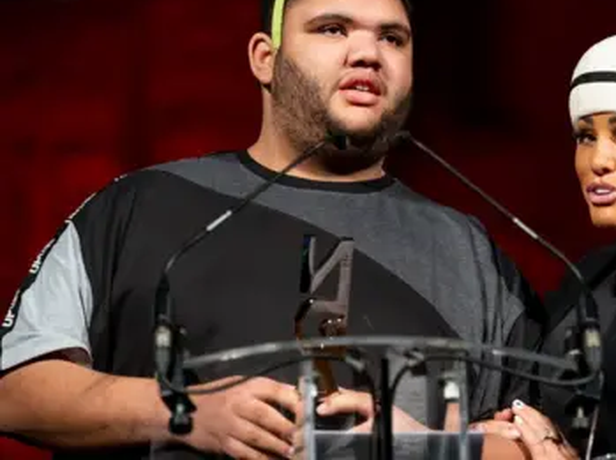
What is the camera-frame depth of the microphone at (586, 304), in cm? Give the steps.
Edges: (403, 131), (596, 371)
Real size across the view ≈ 42.6 cm
Size in pixels = √((596 − 403)² + (371 − 131)²) = 308 px
Focal length ≈ 3570 px
Distance from the camera = focal length × real size ÷ size in pixels = 3570 × 42.6 ÷ 308 = 493.8 cm
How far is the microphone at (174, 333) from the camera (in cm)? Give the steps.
Edges: (332, 133), (170, 431)
Real size across the view ≈ 44.6 cm
Size in pixels = √((332 − 170)² + (431 − 133)²) = 339 px
Distance from the camera = focal length × real size ÷ size in pixels = 3570 × 44.6 ÷ 339 = 469.7 cm
